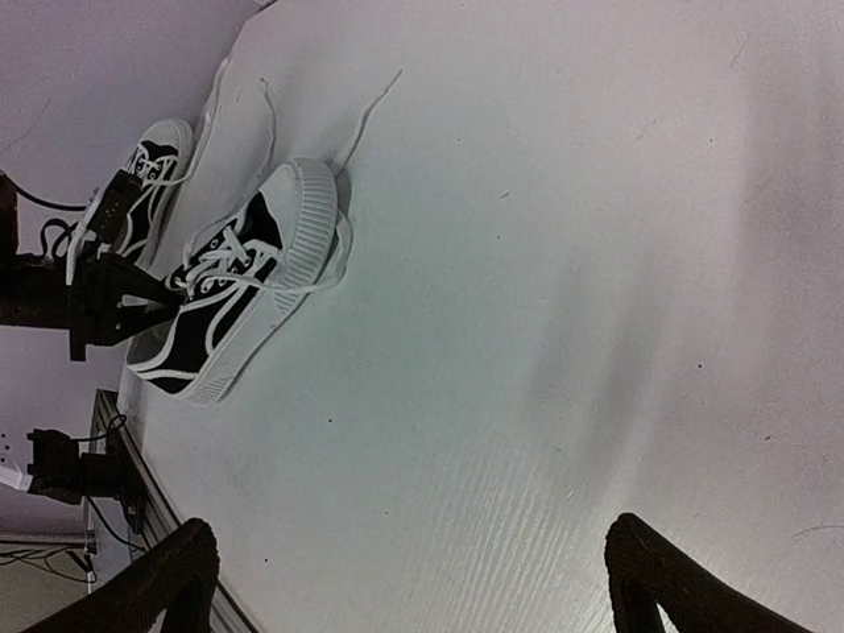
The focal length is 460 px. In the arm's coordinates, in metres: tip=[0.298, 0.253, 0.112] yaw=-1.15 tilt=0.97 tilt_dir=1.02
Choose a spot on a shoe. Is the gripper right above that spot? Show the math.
Shoe: at (253, 273)
Where the gripper would land: (585, 491)
Error right in the picture ≈ -0.209 m
Error up in the picture ≈ 0.143 m
Picture right, in the arm's axes = (cos(yaw), sin(yaw)) = (cos(-1.15), sin(-1.15)) = (0.408, -0.913)
Picture up, in the arm's axes = (-sin(yaw), cos(yaw)) = (0.913, 0.408)
Move = error right × picture right + error up × picture up = -0.209 × (0.408, -0.913) + 0.143 × (0.913, 0.408) = (0.045, 0.249) m
New position = tip + move = (0.298, 0.253) + (0.045, 0.249) = (0.343, 0.502) m
Length of the move = √(0.045² + 0.249²) = 0.253 m
Lined up (within 0.02 m)? 0.253 ≥ 0.02, so no
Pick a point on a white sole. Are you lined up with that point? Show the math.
White sole: at (271, 309)
Where the gripper would land: (585, 491)
Error right in the picture ≈ -0.218 m
Error up in the picture ≈ 0.123 m
Picture right, in the arm's axes = (cos(yaw), sin(yaw)) = (cos(-1.15), sin(-1.15)) = (0.408, -0.913)
Picture up, in the arm's axes = (-sin(yaw), cos(yaw)) = (0.913, 0.408)
Move = error right × picture right + error up × picture up = -0.218 × (0.408, -0.913) + 0.123 × (0.913, 0.408) = (0.023, 0.249) m
New position = tip + move = (0.298, 0.253) + (0.023, 0.249) = (0.321, 0.502) m
Length of the move = √(0.023² + 0.249²) = 0.250 m
Lined up (within 0.02 m)? 0.250 ≥ 0.02, so no
